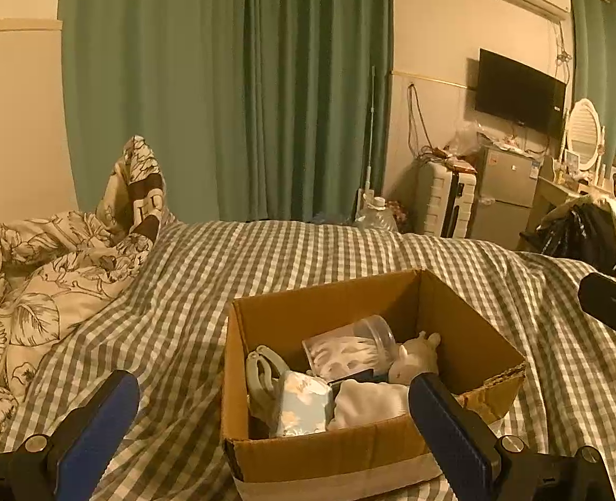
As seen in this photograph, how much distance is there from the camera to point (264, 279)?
48.7 cm

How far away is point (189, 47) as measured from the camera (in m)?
1.12

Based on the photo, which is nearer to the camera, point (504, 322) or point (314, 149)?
point (504, 322)

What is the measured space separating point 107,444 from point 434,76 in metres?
2.32

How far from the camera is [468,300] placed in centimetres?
47.1

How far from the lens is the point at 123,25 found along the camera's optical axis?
71.6cm

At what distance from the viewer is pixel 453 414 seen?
0.267ft

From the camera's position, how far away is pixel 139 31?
0.77 meters

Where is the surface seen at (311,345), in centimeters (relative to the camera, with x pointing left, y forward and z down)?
(-0.4, 33.1, 9.8)

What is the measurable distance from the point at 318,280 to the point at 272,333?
172 mm

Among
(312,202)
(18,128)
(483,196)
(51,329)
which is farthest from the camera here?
(312,202)

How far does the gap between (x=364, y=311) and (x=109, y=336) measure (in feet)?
0.98

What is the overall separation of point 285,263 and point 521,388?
0.40 metres

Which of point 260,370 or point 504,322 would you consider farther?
point 504,322

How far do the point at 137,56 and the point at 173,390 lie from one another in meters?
0.99

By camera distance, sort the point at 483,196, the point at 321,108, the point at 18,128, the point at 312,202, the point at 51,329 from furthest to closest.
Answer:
1. the point at 312,202
2. the point at 321,108
3. the point at 483,196
4. the point at 18,128
5. the point at 51,329

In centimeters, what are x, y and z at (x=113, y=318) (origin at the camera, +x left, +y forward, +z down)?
(24.6, 35.9, 8.4)

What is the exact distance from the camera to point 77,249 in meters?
0.44

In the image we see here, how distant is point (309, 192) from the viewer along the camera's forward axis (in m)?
2.31

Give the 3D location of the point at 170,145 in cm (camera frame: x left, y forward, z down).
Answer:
(49.8, 110.0, -40.1)

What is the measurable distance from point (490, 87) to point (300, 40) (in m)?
1.27

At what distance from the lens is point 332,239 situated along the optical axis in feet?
2.00

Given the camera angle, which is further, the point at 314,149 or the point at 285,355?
the point at 314,149
